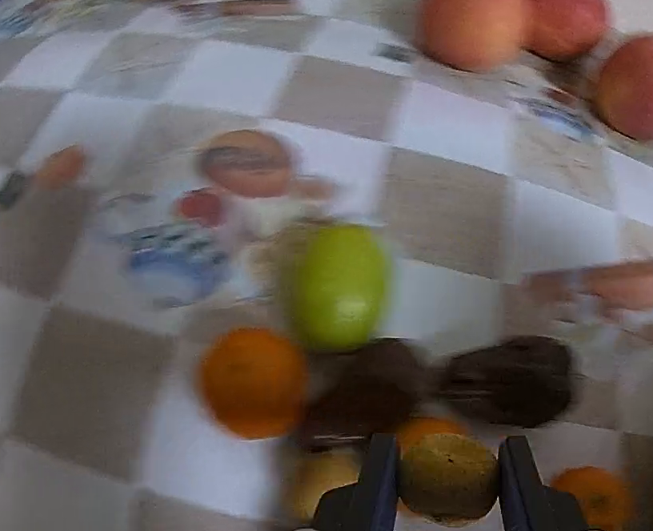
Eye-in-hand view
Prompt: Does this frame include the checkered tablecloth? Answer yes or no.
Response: Yes.

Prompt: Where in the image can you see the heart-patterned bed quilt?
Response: I can't find the heart-patterned bed quilt in this picture.

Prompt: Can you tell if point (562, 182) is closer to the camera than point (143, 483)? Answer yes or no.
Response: No.

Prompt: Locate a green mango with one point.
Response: (338, 285)

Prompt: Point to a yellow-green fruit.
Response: (449, 478)

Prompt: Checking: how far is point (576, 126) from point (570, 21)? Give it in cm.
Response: I'd say 8.4 centimetres.

